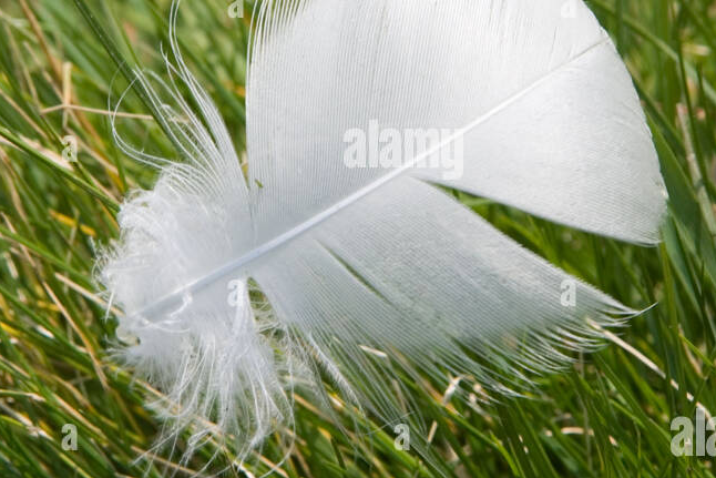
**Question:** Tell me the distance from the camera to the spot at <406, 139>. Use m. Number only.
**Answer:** 0.230

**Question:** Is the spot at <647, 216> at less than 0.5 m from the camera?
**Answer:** Yes

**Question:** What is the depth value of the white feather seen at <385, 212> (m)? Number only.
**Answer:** 0.230

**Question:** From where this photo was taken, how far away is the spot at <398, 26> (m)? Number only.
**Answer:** 0.232

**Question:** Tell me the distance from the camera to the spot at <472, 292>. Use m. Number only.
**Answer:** 0.233

